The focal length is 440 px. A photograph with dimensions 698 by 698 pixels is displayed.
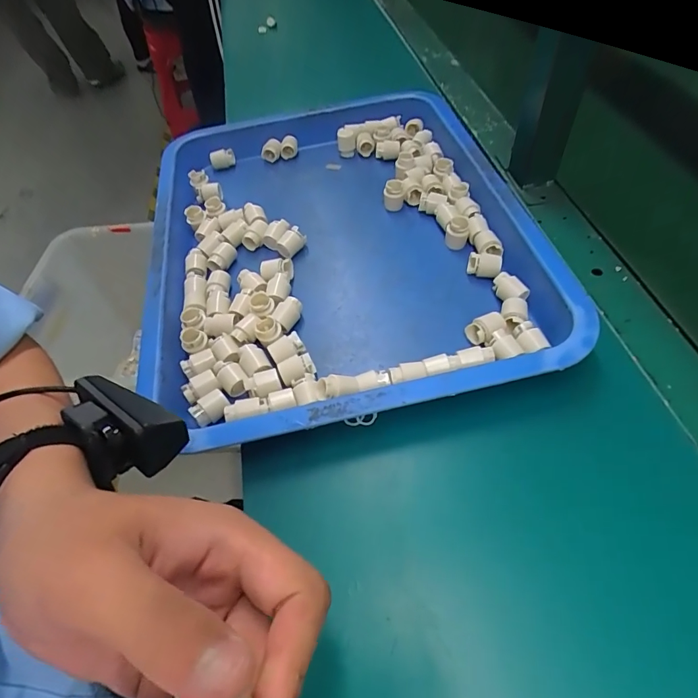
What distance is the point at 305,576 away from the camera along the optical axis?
0.508 ft

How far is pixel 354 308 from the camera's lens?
1.300 ft

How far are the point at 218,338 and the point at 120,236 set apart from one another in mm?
914

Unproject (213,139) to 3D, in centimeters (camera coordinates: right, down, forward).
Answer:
(-17.3, -26.7, 56.8)

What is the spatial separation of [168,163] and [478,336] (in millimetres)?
412

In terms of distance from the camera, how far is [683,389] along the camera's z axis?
32.2 centimetres

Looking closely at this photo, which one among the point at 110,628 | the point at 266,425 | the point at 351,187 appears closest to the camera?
the point at 110,628

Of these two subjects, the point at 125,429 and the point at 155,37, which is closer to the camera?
the point at 125,429

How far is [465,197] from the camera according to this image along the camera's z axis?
44.4cm

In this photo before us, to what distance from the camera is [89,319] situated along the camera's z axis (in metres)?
1.27

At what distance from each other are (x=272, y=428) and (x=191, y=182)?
1.174 feet

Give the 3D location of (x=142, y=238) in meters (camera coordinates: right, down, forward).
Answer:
(-0.510, -0.272, 1.099)

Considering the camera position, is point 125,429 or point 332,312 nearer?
point 125,429

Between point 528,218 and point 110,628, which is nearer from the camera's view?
point 110,628

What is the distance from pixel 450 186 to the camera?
455mm

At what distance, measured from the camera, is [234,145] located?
56.0cm

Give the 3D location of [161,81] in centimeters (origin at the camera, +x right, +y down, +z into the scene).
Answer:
(-89.1, -127.0, 211.7)

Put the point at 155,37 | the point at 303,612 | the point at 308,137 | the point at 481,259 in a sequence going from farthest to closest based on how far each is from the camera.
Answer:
the point at 155,37 > the point at 308,137 > the point at 481,259 > the point at 303,612

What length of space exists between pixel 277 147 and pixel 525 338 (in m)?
0.40

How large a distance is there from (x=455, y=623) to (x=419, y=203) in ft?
1.22

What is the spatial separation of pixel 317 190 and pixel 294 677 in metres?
0.50

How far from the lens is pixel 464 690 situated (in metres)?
0.24

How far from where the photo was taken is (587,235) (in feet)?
1.39
